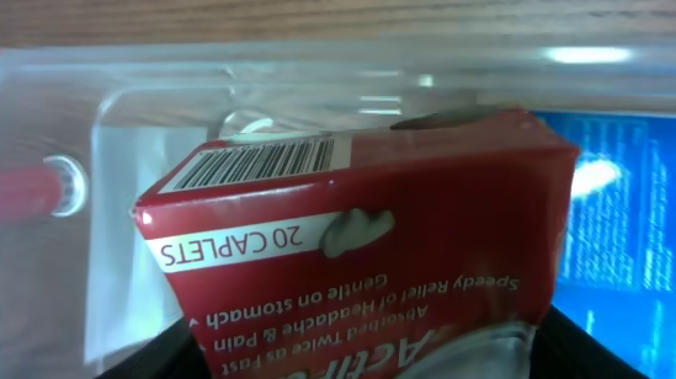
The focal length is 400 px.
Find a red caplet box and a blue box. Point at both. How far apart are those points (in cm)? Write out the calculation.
Red caplet box: pixel (378, 244), depth ≈ 6.4 cm
Blue box: pixel (649, 219), depth ≈ 12.7 cm
Offset in the image plane ≈ 8.8 cm
Depth offset = 12.7 − 6.4 = 6.3 cm
Straight-line distance = √(offset in the image plane² + depth offset²) = √(8.8² + 6.3²) = 10.8 cm
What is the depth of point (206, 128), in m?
0.205
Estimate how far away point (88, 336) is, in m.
0.235
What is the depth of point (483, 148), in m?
0.065
